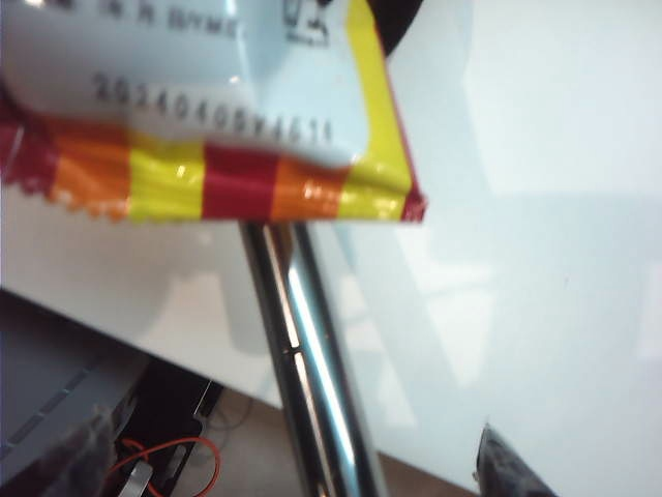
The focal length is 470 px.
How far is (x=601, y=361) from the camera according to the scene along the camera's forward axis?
7.44 inches

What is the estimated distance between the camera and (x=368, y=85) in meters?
0.082

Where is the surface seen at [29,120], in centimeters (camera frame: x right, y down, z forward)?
(-4.4, -1.8, 6.8)

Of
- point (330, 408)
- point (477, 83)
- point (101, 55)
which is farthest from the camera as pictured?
point (477, 83)

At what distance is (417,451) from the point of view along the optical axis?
0.628 ft

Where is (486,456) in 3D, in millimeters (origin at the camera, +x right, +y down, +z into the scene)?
(28, 39, 87)

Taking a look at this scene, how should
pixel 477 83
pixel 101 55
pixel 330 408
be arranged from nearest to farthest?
pixel 101 55 < pixel 330 408 < pixel 477 83

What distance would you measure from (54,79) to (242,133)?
0.025 meters

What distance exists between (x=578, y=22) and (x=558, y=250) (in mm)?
81

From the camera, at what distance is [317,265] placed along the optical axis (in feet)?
0.394

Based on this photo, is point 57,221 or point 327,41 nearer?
point 327,41

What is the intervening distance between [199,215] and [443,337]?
129 mm

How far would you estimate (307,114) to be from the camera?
2.83 inches

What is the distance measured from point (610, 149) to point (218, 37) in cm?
16.1

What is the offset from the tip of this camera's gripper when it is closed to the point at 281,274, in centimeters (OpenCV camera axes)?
(-0.5, -3.0, 1.9)

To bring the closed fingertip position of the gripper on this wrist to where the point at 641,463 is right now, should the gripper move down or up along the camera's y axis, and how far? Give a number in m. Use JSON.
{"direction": "down", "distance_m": 0.054}

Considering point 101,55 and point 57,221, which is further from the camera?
point 57,221

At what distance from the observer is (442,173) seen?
0.567 ft

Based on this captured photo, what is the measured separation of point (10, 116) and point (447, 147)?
0.136m

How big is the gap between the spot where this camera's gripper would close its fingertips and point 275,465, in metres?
1.003

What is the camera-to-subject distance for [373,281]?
7.02 inches

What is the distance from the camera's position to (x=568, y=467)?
19.6cm

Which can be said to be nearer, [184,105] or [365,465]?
[184,105]

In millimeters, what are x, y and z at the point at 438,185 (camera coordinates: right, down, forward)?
(37, -23, 173)

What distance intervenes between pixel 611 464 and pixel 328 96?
0.670 feet

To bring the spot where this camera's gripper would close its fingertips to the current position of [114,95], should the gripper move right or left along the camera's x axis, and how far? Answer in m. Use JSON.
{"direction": "left", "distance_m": 0.022}

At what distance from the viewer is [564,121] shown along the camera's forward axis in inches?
6.76
